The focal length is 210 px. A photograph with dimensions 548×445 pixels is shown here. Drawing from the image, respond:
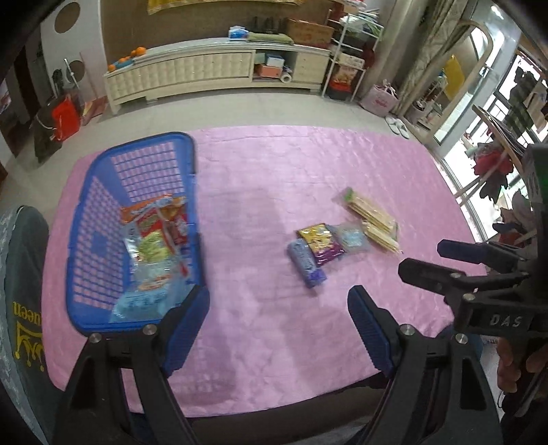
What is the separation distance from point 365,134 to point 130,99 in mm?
1556

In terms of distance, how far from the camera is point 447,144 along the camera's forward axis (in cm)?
127.0

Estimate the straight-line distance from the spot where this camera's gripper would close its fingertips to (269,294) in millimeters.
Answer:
175

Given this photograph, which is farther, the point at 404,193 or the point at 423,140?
the point at 423,140

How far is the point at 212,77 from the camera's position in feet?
3.701

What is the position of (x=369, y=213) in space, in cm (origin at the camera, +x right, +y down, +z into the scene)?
(17.2, -3.0, 36.6)

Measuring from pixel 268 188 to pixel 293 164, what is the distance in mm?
89

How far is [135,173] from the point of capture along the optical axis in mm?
273

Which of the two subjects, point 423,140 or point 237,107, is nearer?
point 237,107

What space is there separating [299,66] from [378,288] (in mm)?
1562

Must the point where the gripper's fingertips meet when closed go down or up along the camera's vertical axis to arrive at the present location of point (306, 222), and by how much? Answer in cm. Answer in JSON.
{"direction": "up", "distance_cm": 4.6}

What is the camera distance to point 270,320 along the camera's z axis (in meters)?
0.277

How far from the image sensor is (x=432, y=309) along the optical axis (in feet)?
1.035

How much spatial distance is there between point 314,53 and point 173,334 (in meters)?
1.691

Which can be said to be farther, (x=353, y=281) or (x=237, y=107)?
(x=237, y=107)

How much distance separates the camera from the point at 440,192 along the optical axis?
1.609 ft

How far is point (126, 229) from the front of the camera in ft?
0.928

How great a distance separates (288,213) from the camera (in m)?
0.364

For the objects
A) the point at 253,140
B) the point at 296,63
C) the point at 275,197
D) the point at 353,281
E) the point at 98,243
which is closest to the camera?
the point at 98,243

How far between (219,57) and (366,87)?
117.9 cm

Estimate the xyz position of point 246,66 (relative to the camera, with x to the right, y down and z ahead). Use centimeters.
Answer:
(-21.1, -112.4, 111.9)

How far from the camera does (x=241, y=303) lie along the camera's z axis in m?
0.282

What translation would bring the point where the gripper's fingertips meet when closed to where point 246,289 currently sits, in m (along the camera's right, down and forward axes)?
(-0.044, 0.053, 0.162)

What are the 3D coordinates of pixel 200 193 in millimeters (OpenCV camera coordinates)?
(-137, -63, 355)

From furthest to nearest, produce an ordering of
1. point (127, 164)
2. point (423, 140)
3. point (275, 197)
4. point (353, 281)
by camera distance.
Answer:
point (423, 140)
point (275, 197)
point (353, 281)
point (127, 164)

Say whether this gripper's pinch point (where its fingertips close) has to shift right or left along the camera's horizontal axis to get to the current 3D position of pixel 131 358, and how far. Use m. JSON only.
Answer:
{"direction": "left", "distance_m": 0.054}

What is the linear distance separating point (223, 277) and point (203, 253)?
0.050 meters
